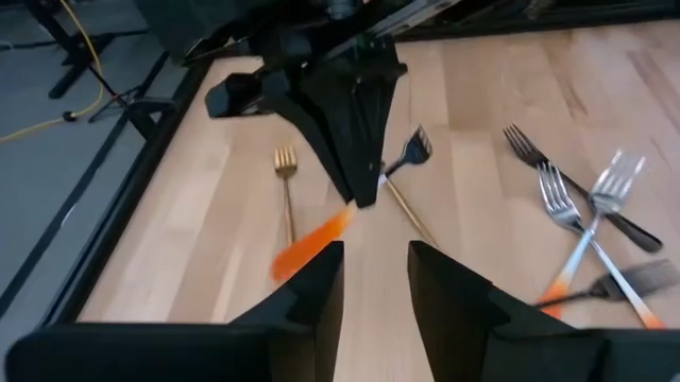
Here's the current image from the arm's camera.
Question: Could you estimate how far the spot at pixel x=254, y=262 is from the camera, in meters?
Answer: 0.353 m

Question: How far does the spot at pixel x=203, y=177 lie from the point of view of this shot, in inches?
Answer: 17.2 in

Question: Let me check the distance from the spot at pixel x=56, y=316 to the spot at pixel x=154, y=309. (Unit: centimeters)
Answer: 9.3 cm

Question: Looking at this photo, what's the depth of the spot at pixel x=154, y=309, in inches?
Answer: 13.4 in

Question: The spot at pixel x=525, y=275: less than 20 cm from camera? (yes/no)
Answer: no

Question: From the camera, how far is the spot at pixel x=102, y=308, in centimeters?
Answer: 34.9 cm

